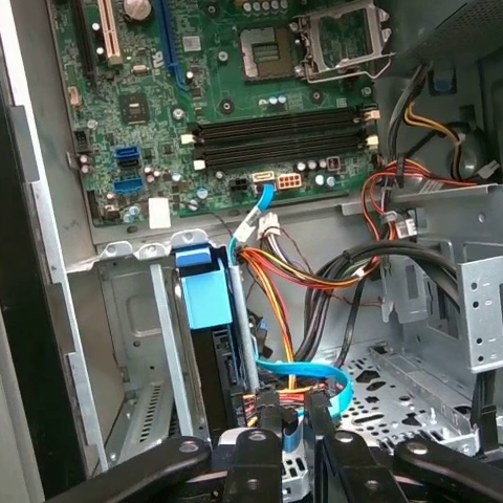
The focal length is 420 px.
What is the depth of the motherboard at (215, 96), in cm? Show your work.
Real size ~ 24.1 cm
Opposite edges: (71, 119), (367, 74)
Size in pixels = sqrt((367 - 71)**2 + (119 - 74)**2) = 299 px
Distance from the camera = focal length * real size / size in pixels = 420 * 24.1 / 299 = 33.9 cm
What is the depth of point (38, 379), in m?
0.18
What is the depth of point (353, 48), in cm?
34.2
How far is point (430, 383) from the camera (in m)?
0.31
